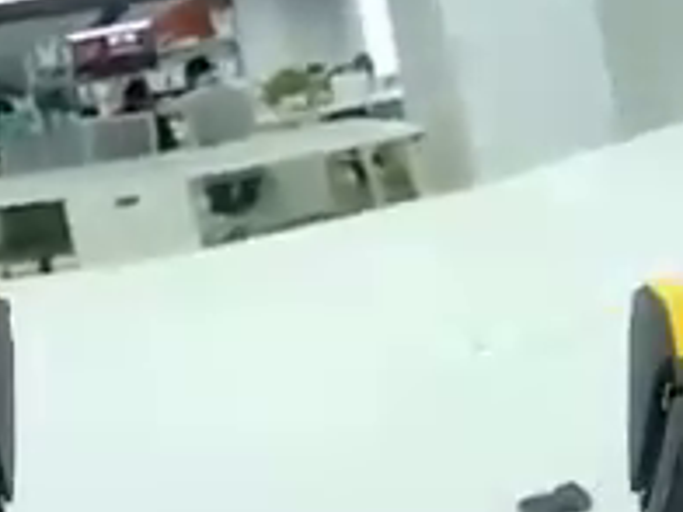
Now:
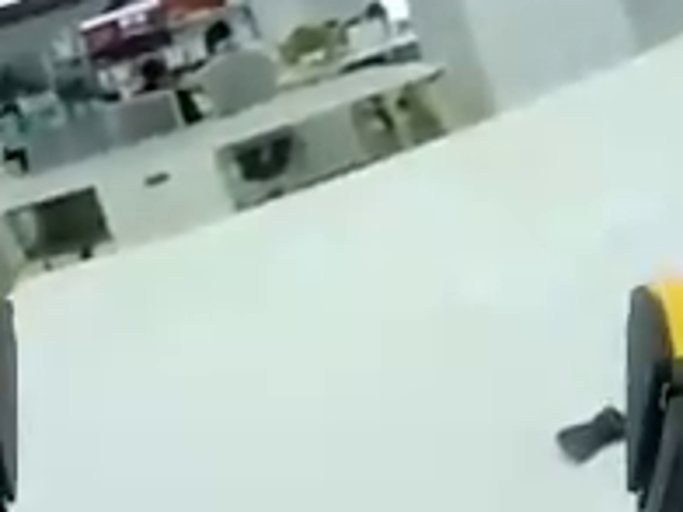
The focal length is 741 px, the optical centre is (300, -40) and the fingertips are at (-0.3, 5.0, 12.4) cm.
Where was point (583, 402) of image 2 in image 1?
[552, 471]
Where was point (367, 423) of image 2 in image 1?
[339, 467]
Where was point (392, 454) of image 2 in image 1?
[363, 500]
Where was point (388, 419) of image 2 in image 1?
[360, 466]
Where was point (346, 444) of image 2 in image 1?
[318, 485]
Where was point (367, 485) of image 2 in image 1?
out of view
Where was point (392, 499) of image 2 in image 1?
out of view
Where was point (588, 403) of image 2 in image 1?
[547, 476]
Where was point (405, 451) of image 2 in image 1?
[377, 498]
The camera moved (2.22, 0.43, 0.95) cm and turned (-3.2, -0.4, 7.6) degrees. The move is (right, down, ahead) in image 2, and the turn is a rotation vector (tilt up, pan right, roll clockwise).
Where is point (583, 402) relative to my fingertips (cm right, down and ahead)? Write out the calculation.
In image 1: (552, 471)
Lens distortion: too large to triangulate
Depth ≈ 26.7 cm
Right of the camera ≈ 12.5 cm
Down from the camera ≈ 19.5 cm
From the fingertips = (right, down, depth) - fingertips = (12.5, 19.5, 26.7) - (-0.3, 5.0, 12.4) = (12.8, 14.5, 14.3) cm
Would closing now pinch that exact spot? no
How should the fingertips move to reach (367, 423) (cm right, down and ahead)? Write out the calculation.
In image 1: (339, 467)
Lens distortion: too large to triangulate
Depth ≈ 31.8 cm
Right of the camera ≈ 3.4 cm
Down from the camera ≈ 23.2 cm
From the fingertips = (right, down, depth) - fingertips = (3.4, 23.2, 31.8) - (-0.3, 5.0, 12.4) = (3.7, 18.2, 19.4) cm
Would closing now pinch that exact spot? no
